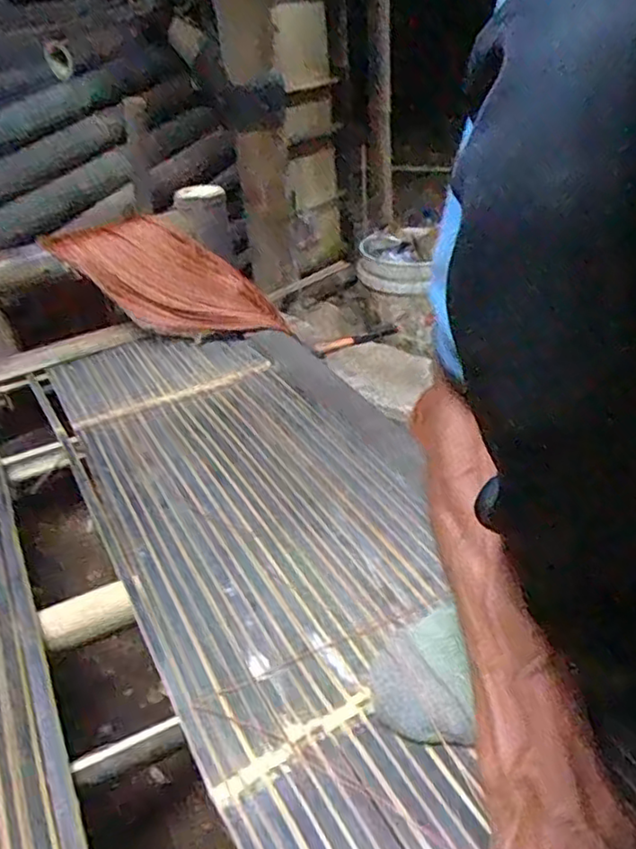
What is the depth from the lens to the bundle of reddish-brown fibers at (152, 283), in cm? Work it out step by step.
Opposite edges: (45, 241), (289, 333)
Actual size across the line of sight ≈ 38.0 cm
Size in the image = sqrt((289 - 45)^2 + (333 - 241)^2) = 261 px
Focal length ≈ 650 px
Distance = focal length * actual size / size in the image = 650 * 38.0 / 261 = 94.6 cm
